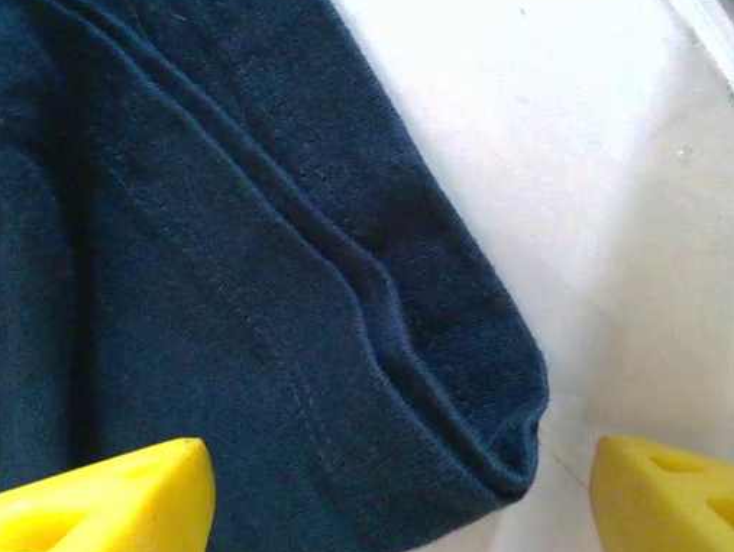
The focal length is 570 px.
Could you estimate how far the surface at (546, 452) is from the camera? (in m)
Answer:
Close to 0.109 m.
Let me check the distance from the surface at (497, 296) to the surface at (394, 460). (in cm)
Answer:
3.4 cm or so.
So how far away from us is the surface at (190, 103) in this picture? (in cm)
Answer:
It's roughly 10.3 cm from the lens.
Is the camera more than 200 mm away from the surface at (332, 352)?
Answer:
no
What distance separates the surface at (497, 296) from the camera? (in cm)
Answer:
Looks like 9.8 cm.
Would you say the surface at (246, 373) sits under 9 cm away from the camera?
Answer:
no
